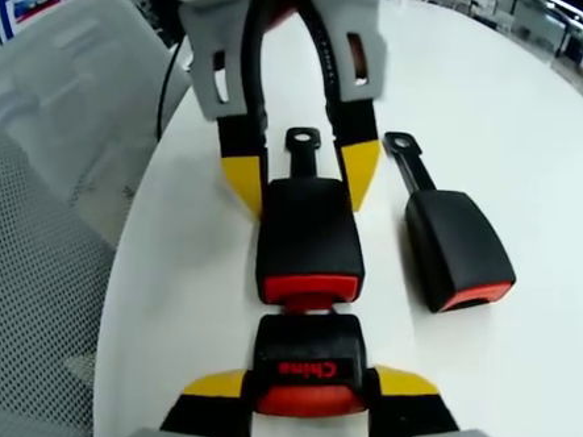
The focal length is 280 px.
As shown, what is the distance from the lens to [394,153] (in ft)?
0.687

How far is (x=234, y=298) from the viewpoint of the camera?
0.473 feet

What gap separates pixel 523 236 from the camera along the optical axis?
0.536ft

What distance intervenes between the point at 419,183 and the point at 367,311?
0.329 ft

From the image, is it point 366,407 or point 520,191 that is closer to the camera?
point 366,407

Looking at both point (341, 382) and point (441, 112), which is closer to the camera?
point (341, 382)

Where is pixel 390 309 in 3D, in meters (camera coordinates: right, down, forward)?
(0.053, 0.048, 0.137)

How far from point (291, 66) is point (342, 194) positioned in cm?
26.0

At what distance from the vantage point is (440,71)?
1.135ft

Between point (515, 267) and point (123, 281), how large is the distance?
10.43 inches

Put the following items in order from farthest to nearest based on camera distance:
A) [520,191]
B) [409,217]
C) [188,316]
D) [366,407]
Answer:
1. [520,191]
2. [409,217]
3. [188,316]
4. [366,407]

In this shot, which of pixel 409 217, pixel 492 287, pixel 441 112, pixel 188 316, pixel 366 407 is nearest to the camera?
pixel 366 407

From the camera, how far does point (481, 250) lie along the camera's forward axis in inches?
4.88

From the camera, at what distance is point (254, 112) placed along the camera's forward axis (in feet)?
0.430

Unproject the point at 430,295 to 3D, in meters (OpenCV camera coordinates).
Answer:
(0.074, 0.039, 0.130)

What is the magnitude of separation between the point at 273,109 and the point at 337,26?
0.523 ft

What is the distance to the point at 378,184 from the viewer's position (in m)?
0.194

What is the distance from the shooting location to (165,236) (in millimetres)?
171

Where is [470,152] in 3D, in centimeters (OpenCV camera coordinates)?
(17.0, -6.8, 22.3)

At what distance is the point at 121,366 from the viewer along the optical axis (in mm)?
118

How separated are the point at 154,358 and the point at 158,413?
31mm

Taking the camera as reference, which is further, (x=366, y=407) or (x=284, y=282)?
(x=284, y=282)

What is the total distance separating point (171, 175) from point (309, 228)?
131mm
